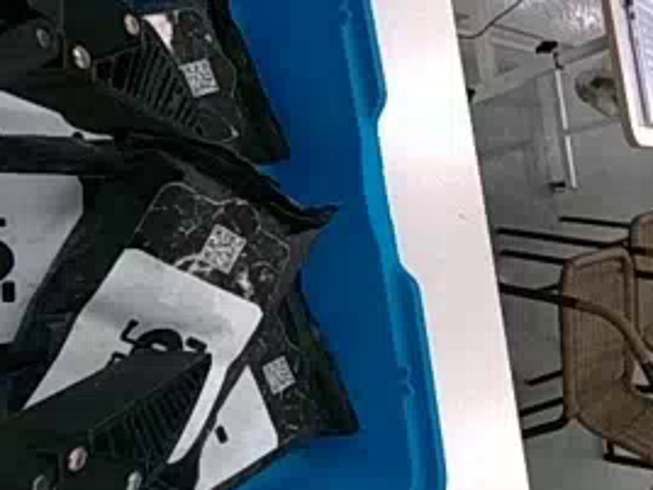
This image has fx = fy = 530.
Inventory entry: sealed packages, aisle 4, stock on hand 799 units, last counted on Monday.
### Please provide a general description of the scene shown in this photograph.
Several black packages with white label areas and printed square codes lie overlapping in a blue container, which rests on a white surface. Dark, ridged gripper fingers with visible screws reach in from the left side. A woven chair with dark metal parts stands on a grey floor in the background at the right.

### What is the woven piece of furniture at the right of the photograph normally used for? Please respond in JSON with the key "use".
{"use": "sitting"}

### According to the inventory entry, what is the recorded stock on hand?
799 units

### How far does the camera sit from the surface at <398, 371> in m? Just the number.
0.251

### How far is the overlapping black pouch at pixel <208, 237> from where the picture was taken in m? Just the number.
0.202

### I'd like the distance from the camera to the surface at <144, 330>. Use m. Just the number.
0.193

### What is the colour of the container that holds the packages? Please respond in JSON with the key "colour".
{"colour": "blue"}

